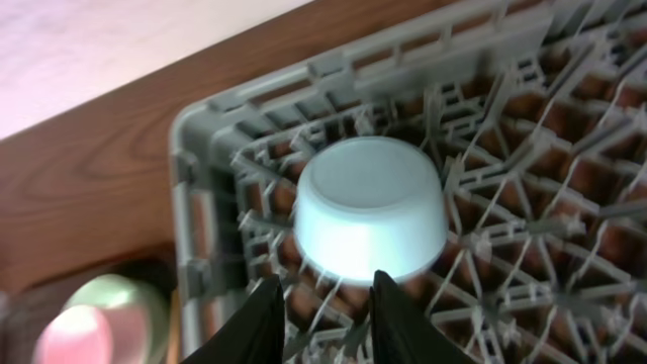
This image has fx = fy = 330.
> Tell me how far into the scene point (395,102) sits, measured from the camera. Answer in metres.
0.319 m.
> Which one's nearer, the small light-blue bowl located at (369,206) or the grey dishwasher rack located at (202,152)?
The small light-blue bowl.
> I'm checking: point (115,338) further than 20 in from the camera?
No.
